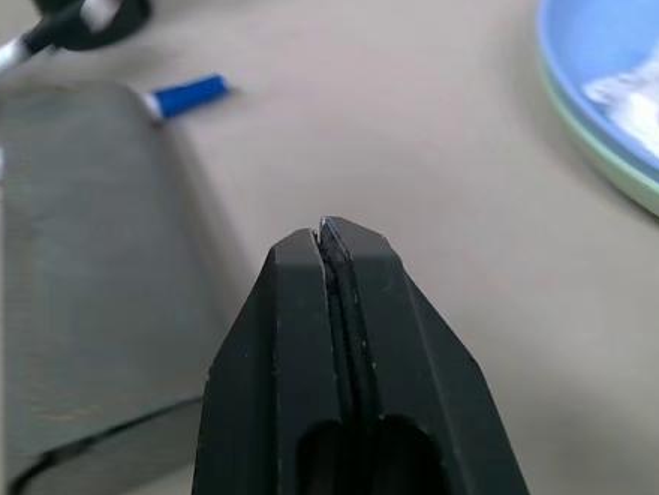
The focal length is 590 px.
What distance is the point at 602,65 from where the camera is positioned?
0.221 m

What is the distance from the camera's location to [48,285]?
174 mm

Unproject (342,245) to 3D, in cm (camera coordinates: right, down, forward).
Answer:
(0.2, 0.0, 8.5)

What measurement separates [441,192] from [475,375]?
0.143 meters

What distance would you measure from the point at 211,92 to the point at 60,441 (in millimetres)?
165

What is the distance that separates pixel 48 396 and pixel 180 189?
0.099 m

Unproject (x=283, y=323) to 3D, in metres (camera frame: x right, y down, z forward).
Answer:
(-0.005, 0.009, 0.069)

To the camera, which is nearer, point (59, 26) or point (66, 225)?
point (66, 225)

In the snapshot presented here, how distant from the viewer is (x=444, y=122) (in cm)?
22.7

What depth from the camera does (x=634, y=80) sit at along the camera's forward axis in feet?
0.588

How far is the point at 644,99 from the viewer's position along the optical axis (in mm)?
173

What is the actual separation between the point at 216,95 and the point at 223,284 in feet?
0.338

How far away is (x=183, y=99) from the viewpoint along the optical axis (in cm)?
25.2

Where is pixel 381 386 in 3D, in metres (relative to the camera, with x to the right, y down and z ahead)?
(0.005, 0.014, 0.063)

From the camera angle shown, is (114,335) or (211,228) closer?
(114,335)

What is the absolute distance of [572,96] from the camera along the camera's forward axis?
0.188 metres

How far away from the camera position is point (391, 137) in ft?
0.746

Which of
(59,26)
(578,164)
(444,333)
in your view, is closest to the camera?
(444,333)

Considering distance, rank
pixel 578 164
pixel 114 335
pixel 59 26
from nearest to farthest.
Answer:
pixel 114 335 → pixel 578 164 → pixel 59 26

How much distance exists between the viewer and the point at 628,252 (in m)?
0.182

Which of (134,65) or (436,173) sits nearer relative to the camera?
(436,173)

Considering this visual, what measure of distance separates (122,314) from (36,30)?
0.172 m
